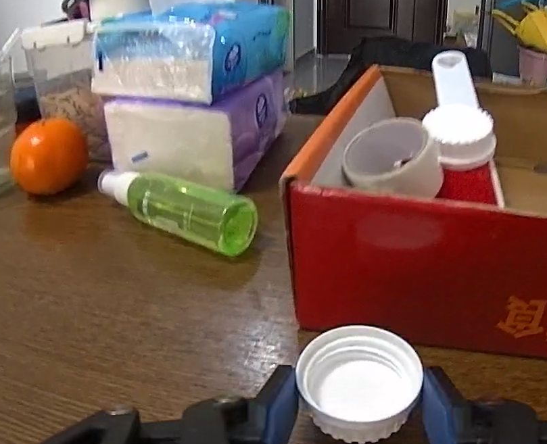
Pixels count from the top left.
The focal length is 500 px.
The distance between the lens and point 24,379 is 7.9 in.
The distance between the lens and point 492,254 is 6.6 in.
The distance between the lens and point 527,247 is 6.4 in.
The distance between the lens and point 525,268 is 6.6 in.
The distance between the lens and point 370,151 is 9.7 in.
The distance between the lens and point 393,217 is 6.9 in.
